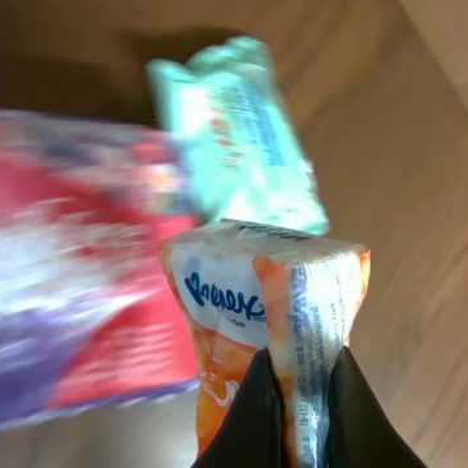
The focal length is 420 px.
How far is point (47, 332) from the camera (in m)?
0.165
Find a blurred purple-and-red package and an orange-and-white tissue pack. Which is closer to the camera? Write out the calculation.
Blurred purple-and-red package: pixel (12, 272), depth ≈ 15.8 cm
Orange-and-white tissue pack: pixel (259, 312), depth ≈ 8.8 cm
Depths: 8.8 < 15.8
Closer to the camera: orange-and-white tissue pack
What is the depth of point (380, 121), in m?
0.329
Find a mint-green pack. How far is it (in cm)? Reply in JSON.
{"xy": [239, 130], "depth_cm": 23.4}
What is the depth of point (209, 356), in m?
0.106
